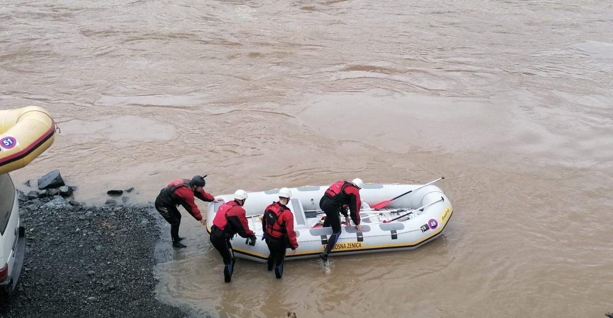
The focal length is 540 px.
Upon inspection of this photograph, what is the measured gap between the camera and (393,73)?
16.3m

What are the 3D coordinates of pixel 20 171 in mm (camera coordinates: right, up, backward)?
(-5490, -246, -10676)

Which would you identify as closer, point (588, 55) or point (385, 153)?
point (385, 153)

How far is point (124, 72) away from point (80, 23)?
5597 millimetres

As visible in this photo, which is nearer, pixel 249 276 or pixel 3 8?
pixel 249 276

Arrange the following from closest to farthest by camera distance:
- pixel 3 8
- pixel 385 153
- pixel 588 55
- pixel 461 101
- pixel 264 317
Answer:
pixel 264 317 < pixel 385 153 < pixel 461 101 < pixel 588 55 < pixel 3 8

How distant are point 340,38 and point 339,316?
1338cm

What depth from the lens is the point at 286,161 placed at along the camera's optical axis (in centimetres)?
1152

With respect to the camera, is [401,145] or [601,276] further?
[401,145]

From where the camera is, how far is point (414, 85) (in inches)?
613

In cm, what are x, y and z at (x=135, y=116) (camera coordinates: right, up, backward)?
(-420, 104, -1354)

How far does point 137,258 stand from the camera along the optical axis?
769cm

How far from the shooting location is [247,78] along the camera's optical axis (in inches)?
627

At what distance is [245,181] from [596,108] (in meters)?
9.42

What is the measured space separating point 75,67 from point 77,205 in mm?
8999

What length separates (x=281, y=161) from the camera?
1153cm

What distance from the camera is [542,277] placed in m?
8.08

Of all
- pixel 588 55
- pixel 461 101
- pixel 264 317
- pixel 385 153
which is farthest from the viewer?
pixel 588 55

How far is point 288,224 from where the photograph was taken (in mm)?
7220

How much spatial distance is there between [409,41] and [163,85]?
855 centimetres

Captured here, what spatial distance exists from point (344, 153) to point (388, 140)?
4.04 ft

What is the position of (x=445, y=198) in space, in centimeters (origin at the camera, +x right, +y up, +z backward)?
(234, -66, -902)
